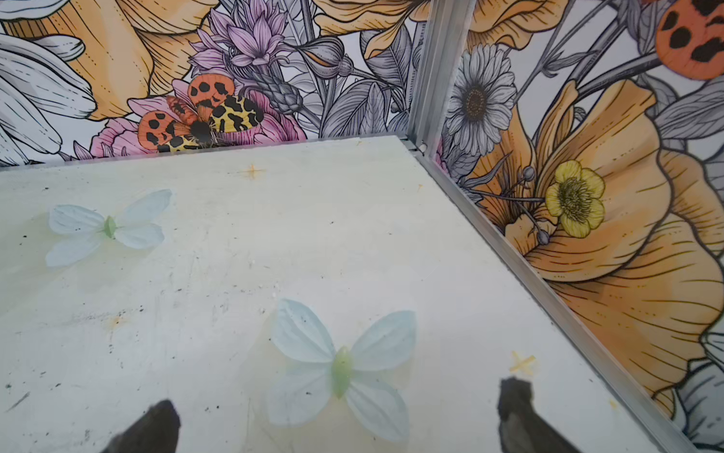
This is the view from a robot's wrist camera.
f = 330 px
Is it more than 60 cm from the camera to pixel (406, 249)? Nope
